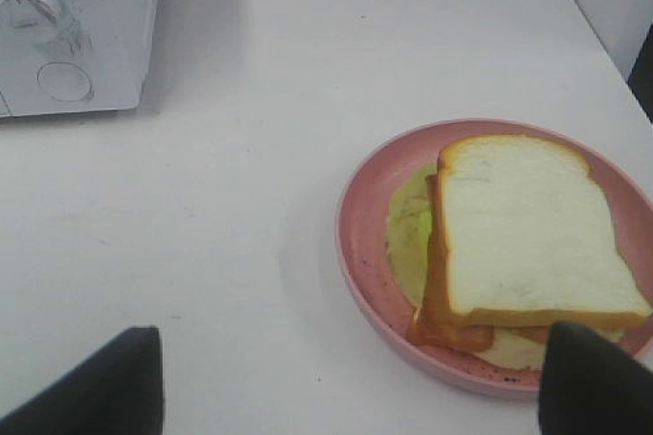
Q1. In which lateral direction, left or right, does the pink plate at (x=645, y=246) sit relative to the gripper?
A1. Right, as far as I can tell.

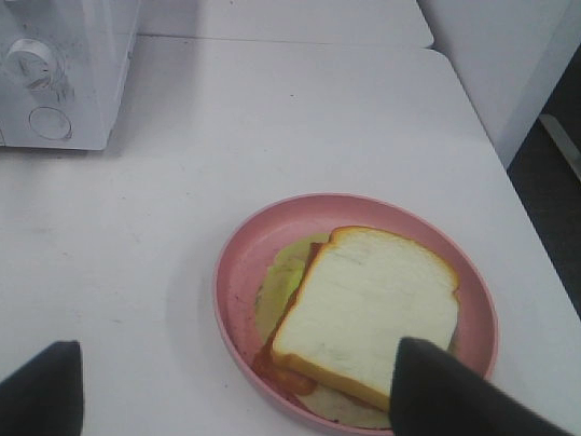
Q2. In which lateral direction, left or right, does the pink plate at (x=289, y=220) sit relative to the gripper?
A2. Right, as far as I can tell.

